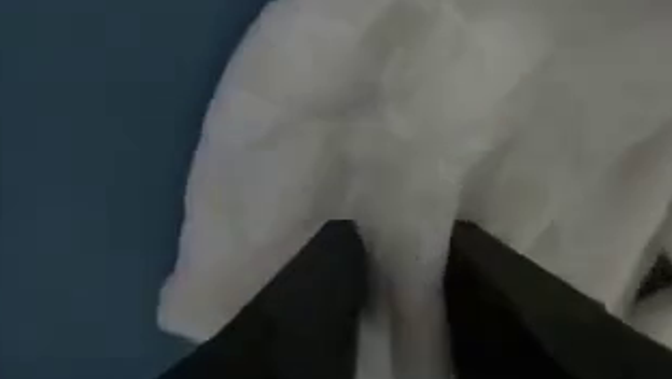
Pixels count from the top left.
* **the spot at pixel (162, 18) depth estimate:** 107 mm.
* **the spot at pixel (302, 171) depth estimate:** 114 mm.
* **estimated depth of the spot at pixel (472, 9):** 114 mm.
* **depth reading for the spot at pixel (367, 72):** 111 mm.
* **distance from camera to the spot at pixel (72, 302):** 117 mm.
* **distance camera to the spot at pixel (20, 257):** 112 mm.
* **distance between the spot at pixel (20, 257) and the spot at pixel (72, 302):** 11 mm.
